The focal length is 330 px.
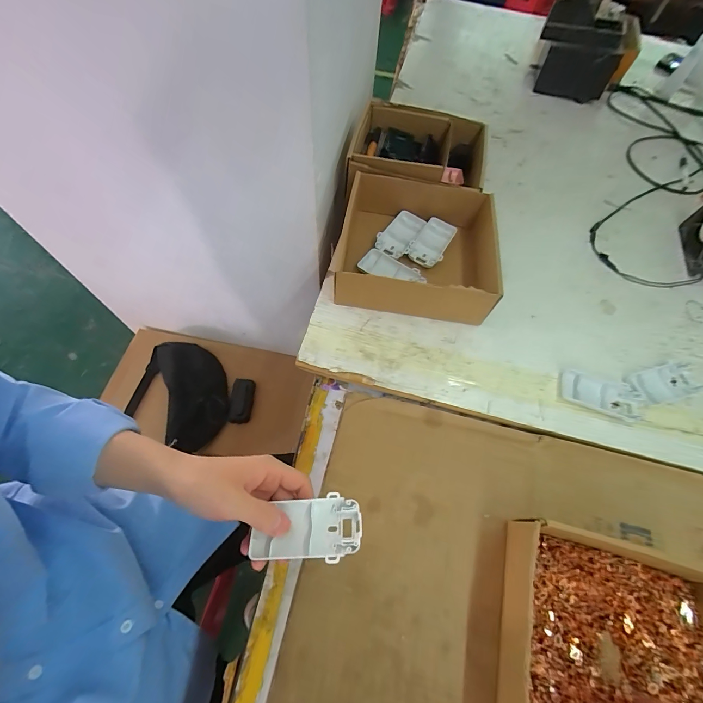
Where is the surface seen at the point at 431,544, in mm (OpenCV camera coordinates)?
(83, 202, 348)

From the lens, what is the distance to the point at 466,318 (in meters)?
0.446

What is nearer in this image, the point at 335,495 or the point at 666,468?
the point at 335,495

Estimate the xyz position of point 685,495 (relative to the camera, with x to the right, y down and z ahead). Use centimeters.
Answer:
(37.6, 16.2, 37.4)

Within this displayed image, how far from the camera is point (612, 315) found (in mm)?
485

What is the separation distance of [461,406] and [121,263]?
681mm

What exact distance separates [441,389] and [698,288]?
457 mm

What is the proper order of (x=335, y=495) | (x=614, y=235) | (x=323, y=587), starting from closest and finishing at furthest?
(x=335, y=495) → (x=323, y=587) → (x=614, y=235)

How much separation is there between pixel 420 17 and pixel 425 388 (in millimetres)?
1007

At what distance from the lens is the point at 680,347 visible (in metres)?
0.462

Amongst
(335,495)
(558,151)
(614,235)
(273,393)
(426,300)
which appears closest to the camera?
(335,495)

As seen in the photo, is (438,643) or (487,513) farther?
(487,513)

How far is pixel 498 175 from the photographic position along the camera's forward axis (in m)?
0.603

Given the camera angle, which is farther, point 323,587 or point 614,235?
point 614,235

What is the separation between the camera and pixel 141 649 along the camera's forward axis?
1.118 feet

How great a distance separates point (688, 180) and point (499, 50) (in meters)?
0.511

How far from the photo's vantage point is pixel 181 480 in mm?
288

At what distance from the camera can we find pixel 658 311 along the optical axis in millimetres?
491

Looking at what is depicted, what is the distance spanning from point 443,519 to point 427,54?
0.981 metres

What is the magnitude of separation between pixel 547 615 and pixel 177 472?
35.4cm

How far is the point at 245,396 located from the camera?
801mm

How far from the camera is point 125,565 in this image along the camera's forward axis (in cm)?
37.6

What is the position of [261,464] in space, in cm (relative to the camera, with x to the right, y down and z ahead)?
(-8.4, 10.5, 31.1)
